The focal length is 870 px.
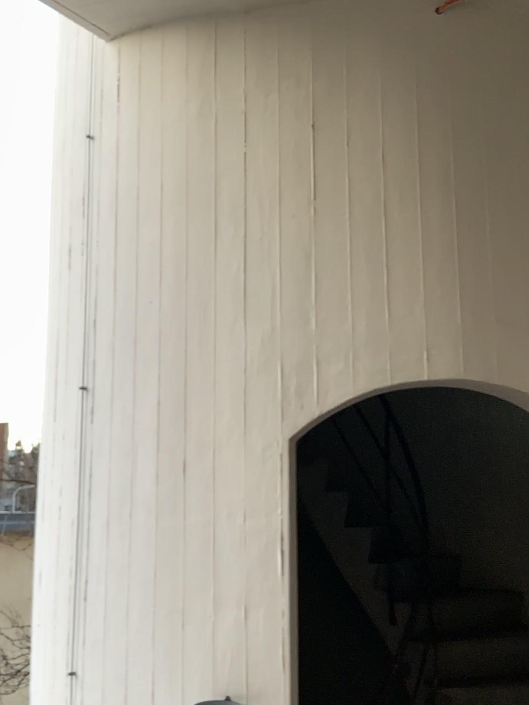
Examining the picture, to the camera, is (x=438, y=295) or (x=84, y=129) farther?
(x=84, y=129)

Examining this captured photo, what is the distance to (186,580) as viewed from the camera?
9.56ft

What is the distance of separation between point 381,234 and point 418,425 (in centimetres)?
208

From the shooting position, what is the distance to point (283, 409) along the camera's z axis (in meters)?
2.88

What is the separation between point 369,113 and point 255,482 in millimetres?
1333

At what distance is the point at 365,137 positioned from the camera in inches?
119

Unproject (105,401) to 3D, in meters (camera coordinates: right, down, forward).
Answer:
(-0.60, 0.18, 3.27)

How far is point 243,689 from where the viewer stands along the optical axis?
2753mm

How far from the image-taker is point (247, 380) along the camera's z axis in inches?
116

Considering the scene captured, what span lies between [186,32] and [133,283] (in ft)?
3.17

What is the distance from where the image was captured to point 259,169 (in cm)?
308

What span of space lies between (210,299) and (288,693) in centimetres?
133

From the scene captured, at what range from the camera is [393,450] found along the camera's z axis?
4.56 meters

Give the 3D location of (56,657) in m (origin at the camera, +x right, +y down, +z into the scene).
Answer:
(-0.77, 1.13, 3.21)

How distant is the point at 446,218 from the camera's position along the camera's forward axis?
9.77ft

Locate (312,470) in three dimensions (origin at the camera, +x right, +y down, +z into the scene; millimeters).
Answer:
(256, 631, 4633)

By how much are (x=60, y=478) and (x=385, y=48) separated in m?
2.02

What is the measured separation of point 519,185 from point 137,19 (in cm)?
156

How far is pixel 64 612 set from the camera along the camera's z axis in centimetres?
323
